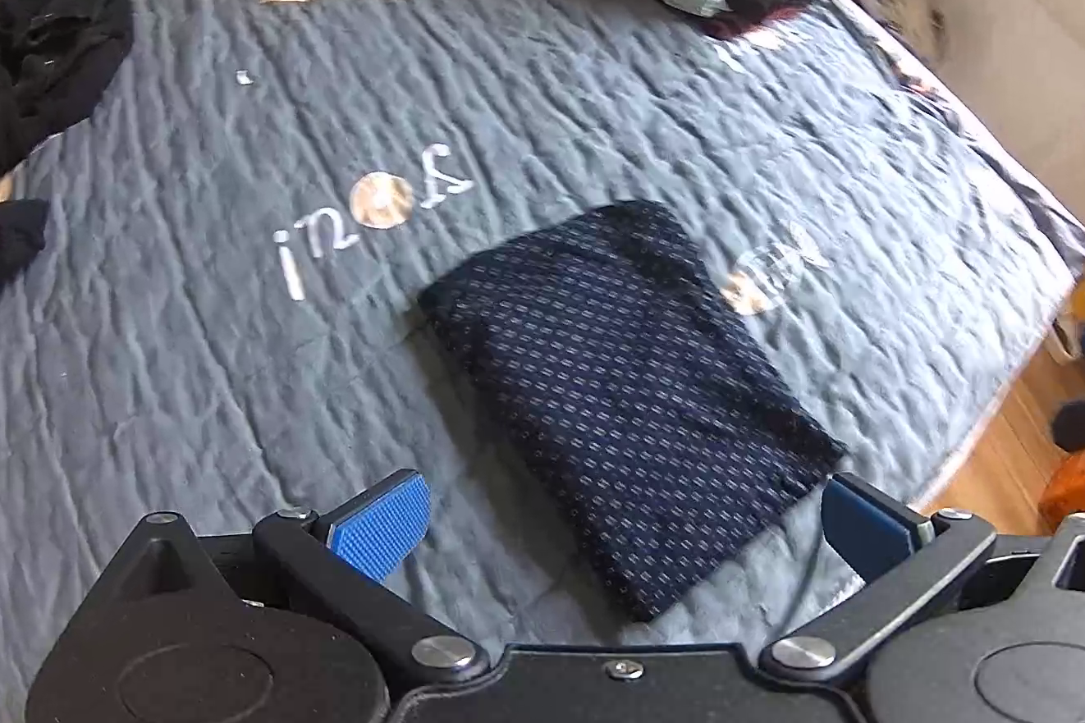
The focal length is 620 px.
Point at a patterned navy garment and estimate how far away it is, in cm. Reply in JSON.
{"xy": [592, 332], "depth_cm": 48.3}
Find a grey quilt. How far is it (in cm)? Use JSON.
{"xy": [378, 73], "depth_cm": 57.9}
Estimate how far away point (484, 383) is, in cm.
44.7
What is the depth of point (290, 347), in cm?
44.7
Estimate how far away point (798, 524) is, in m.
0.49
